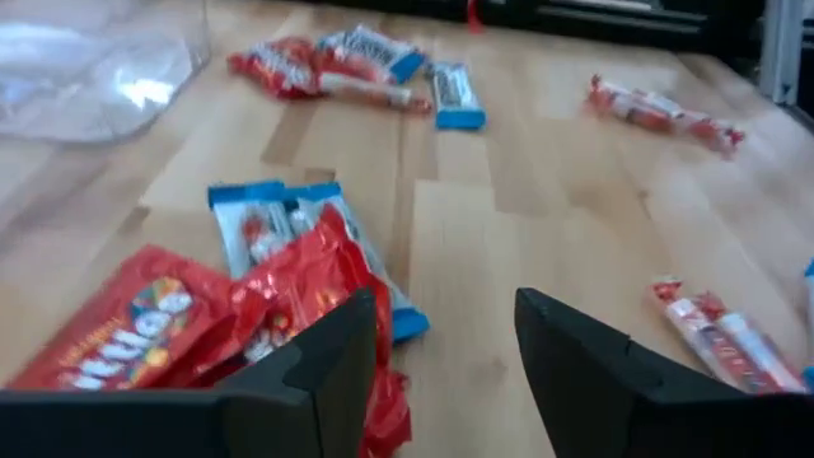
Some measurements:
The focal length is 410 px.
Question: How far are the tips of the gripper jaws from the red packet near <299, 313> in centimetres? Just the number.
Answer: 5.0

